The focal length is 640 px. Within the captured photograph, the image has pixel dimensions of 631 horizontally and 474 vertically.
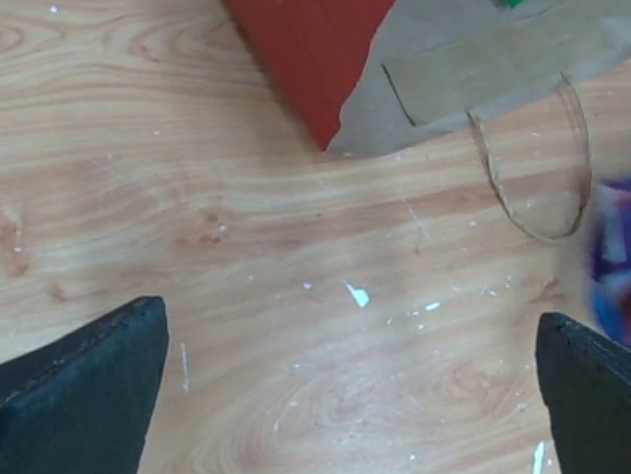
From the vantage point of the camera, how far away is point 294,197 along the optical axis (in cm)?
33.1

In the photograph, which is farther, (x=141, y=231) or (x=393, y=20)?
(x=393, y=20)

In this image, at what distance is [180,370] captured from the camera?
30.0cm

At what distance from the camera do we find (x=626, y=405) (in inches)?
3.82

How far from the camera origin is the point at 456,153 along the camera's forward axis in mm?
363

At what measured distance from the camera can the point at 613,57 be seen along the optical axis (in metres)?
0.39

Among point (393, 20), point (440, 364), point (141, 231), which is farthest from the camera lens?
point (393, 20)

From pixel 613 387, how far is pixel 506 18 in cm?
33.3

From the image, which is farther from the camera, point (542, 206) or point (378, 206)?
point (542, 206)

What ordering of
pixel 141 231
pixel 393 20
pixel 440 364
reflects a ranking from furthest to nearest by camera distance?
1. pixel 393 20
2. pixel 440 364
3. pixel 141 231

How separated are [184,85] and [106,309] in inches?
4.66

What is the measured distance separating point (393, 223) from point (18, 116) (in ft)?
0.63

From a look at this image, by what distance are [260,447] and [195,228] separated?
0.11m

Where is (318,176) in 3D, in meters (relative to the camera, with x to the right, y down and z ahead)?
(0.002, -0.032, 0.337)

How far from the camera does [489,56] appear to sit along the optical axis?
377mm

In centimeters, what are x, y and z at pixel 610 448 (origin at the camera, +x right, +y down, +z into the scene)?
(4.9, 3.6, 10.3)

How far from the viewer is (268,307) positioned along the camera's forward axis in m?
0.32

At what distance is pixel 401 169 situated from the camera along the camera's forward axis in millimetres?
351

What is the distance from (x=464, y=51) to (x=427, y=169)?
0.260ft

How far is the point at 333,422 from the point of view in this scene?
31.4 cm

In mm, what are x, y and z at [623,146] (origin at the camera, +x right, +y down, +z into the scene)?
(199, -58, 397)

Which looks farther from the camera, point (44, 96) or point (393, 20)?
point (393, 20)

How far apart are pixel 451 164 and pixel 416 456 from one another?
0.529 ft
